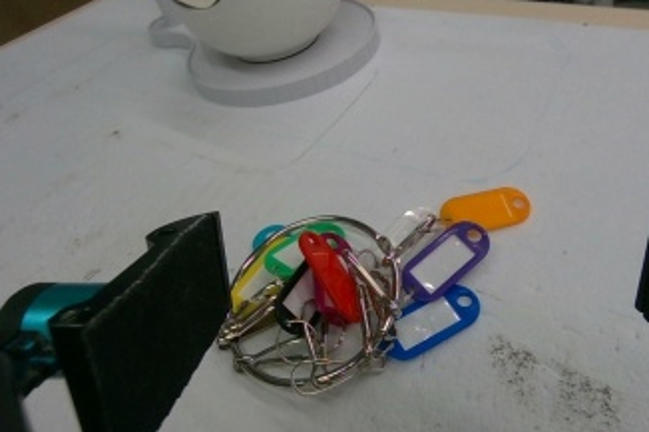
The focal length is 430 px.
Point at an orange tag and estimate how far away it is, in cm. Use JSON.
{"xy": [496, 208], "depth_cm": 22.1}
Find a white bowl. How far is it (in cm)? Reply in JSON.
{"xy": [257, 14], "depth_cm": 29.4}
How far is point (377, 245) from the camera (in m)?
0.222
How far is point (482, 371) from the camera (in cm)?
17.2
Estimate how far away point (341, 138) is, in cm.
28.8
